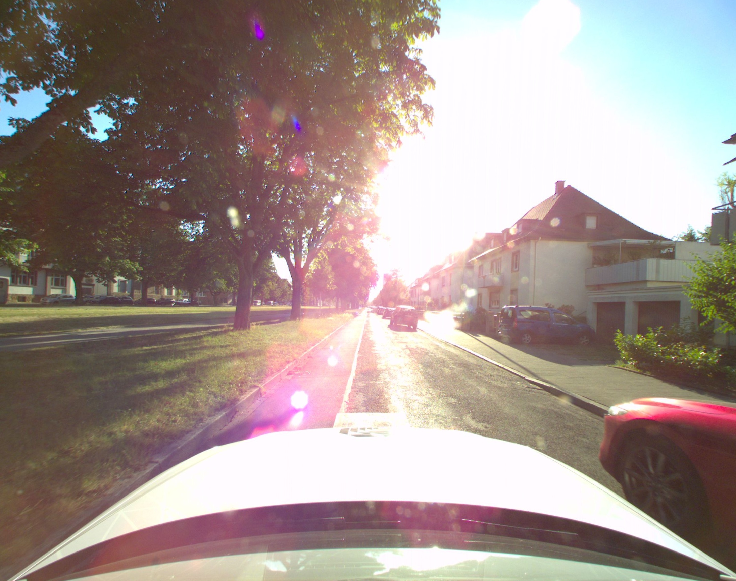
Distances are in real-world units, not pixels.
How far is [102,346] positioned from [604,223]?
101 ft

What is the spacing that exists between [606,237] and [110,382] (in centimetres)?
2904

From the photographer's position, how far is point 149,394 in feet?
15.4

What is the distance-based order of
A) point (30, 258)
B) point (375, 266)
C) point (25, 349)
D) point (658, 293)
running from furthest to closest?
point (375, 266) > point (30, 258) > point (658, 293) > point (25, 349)

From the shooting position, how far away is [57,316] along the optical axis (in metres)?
20.3

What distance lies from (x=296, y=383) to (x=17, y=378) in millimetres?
4243

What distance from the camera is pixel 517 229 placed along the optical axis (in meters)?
28.4

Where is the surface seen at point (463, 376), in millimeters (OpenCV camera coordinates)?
(2238, 2015, 7589)

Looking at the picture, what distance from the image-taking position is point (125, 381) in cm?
516

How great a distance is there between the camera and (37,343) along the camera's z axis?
7969 millimetres

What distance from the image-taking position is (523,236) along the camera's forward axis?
2558 centimetres

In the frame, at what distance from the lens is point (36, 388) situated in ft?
14.4

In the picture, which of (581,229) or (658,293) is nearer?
(658,293)

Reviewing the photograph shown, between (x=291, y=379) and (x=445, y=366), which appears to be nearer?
(x=291, y=379)

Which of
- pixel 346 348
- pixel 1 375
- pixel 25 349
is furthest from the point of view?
pixel 346 348

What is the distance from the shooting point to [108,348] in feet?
25.7

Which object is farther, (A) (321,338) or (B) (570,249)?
(B) (570,249)

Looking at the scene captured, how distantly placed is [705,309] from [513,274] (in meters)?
19.9

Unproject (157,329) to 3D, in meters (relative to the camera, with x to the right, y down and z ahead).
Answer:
(-8.41, 1.55, 12.82)

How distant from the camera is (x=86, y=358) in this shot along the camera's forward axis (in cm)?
647

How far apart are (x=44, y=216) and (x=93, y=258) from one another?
114 inches

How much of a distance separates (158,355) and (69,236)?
179 inches

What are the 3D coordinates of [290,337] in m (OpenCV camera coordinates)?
(-3.19, 1.93, 13.22)
